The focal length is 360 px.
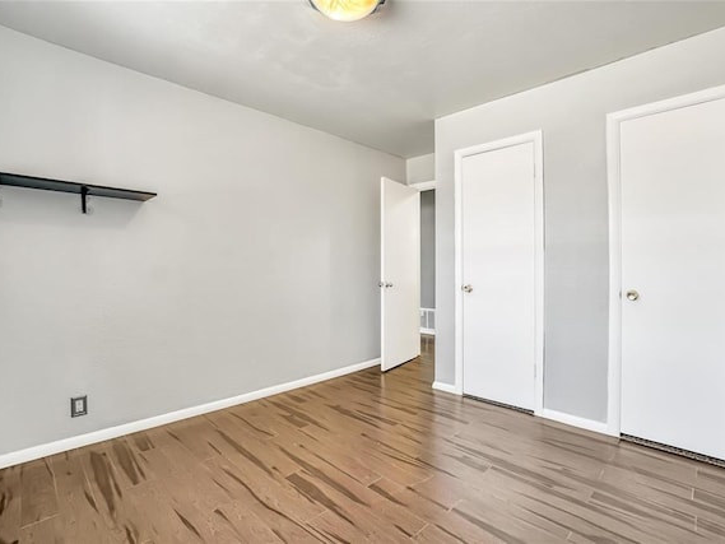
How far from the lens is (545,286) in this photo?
2.78m

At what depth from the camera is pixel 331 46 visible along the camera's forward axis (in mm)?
2279

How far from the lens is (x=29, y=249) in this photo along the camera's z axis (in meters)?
2.23

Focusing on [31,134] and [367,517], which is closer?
[367,517]

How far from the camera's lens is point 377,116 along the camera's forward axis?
11.1 ft

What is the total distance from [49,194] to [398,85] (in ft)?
8.04

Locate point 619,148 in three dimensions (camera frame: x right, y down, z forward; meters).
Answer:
(1.75, -0.84, 2.44)

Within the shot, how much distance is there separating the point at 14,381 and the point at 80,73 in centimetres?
195

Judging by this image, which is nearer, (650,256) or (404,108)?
(650,256)

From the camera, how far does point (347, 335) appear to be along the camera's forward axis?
4.04 meters

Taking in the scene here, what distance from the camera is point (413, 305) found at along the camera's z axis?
4.40m

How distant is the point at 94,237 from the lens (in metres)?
2.46

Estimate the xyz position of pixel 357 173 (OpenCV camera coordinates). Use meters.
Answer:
(-0.05, -1.12, 4.18)

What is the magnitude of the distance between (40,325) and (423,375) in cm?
319

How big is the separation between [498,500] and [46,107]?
343 cm

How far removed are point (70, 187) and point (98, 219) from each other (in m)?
0.28

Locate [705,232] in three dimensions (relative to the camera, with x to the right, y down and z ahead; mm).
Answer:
(2057, -237, 2136)

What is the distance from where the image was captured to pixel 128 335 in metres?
2.57

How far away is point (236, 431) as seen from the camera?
2638mm

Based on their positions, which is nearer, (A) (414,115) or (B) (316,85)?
(B) (316,85)

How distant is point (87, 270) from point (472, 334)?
2936mm

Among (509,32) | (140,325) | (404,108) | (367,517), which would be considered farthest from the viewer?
(404,108)

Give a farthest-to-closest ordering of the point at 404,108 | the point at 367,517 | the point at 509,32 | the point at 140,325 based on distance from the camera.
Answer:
the point at 404,108 > the point at 140,325 > the point at 509,32 > the point at 367,517
